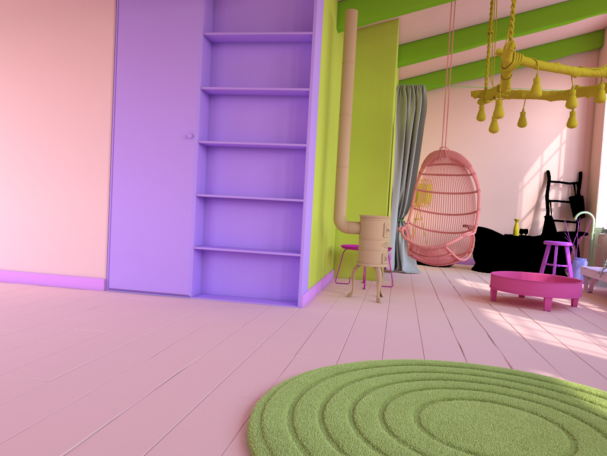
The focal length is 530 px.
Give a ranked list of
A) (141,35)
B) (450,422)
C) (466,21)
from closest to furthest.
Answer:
(450,422)
(141,35)
(466,21)

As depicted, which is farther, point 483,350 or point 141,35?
point 141,35

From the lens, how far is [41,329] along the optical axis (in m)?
3.37

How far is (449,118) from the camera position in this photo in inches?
374

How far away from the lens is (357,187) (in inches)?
260

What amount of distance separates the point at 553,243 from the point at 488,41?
2.91m

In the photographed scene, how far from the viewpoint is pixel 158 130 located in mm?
4691

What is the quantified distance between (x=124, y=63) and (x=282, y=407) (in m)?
3.74

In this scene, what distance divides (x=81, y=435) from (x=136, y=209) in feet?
10.1

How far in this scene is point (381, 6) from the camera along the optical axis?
5.51 metres

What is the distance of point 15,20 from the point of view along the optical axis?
16.2 ft

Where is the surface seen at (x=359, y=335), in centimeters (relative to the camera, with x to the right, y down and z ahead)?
(39, 71, 366)

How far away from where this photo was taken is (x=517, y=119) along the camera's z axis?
9288mm

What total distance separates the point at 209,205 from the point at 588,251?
698cm

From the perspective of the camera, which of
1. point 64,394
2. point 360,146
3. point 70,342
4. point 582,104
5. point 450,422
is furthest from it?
point 582,104

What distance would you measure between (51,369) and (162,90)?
2835mm

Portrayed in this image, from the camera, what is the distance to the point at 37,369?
2.58 meters

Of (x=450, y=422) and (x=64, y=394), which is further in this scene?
(x=64, y=394)

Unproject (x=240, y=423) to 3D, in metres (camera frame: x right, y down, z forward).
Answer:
(-0.25, 0.75, 2.09)

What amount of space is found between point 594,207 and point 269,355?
7723mm

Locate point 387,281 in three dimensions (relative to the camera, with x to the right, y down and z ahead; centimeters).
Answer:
(106, 60, 660)

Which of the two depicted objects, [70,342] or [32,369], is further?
[70,342]

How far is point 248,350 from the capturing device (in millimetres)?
3146
